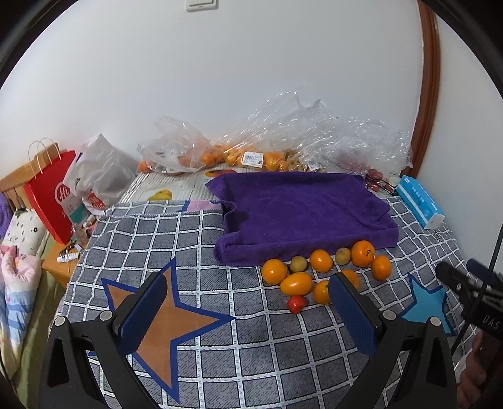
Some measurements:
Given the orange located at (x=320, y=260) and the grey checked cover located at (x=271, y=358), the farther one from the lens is the orange.
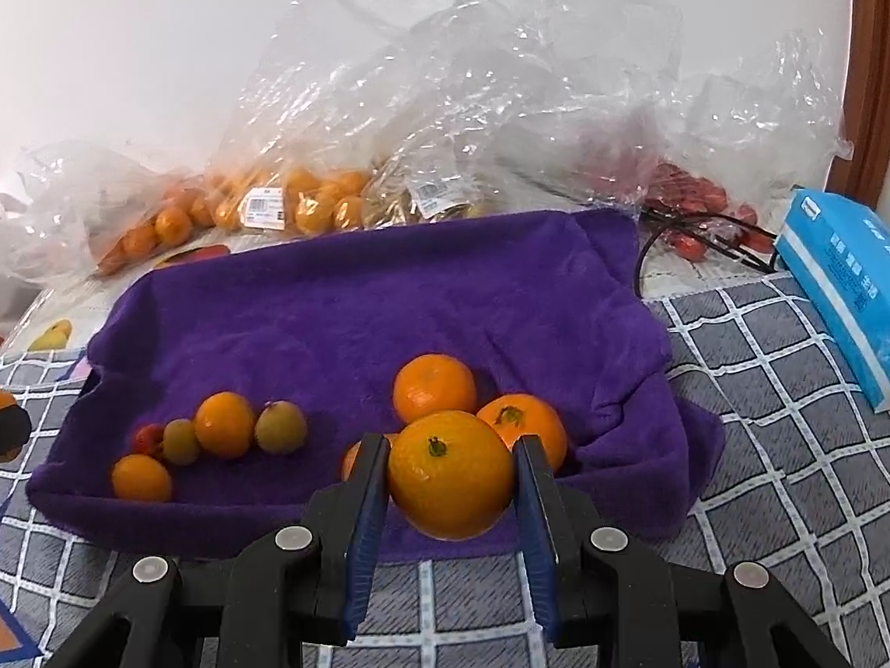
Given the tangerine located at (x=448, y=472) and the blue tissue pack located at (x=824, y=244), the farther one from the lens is the blue tissue pack.
